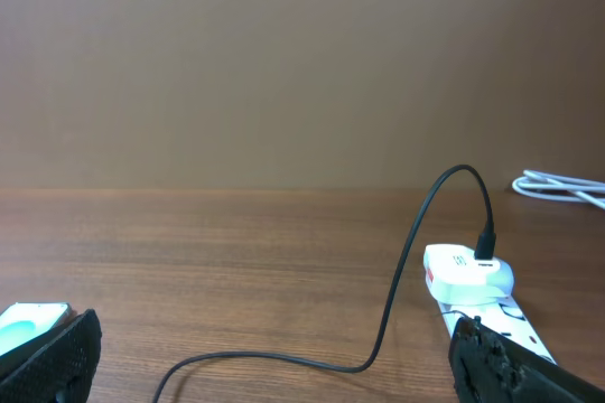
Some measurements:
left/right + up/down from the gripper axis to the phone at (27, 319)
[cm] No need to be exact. 25 centimetres left, then 19 centimetres down
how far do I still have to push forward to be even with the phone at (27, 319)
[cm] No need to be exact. 20 centimetres
